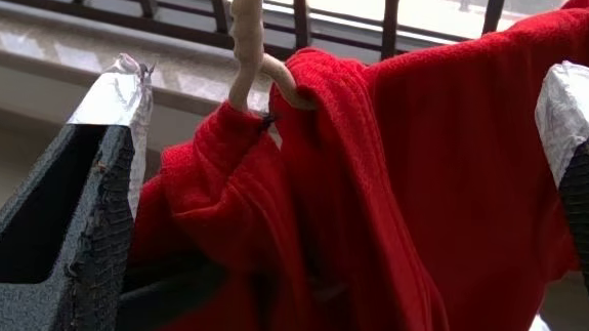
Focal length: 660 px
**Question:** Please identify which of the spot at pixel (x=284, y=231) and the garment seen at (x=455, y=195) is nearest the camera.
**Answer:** The spot at pixel (x=284, y=231).

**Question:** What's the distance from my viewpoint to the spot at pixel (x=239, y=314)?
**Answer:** About 16.8 cm.

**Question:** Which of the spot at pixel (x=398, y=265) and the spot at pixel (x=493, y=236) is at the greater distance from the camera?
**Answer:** The spot at pixel (x=493, y=236).

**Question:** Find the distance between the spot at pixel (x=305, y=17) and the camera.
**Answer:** About 93.8 cm.

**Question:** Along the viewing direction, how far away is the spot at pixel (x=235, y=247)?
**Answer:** About 15.3 cm.

